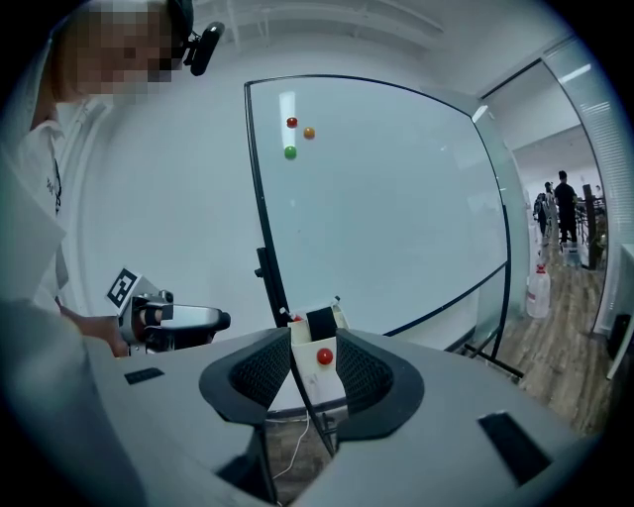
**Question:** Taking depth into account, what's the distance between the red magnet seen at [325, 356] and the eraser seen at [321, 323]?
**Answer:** Roughly 6.3 cm

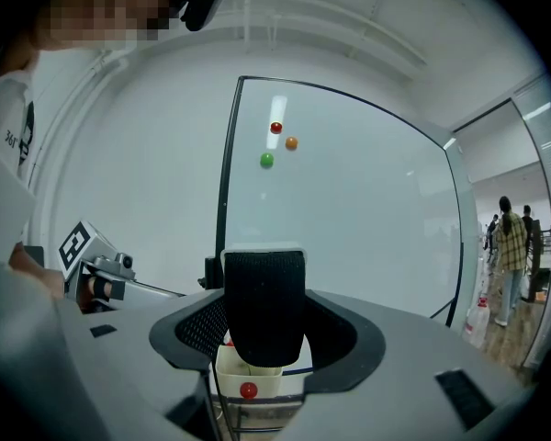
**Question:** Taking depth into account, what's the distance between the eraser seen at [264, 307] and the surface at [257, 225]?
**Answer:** Roughly 21.5 cm

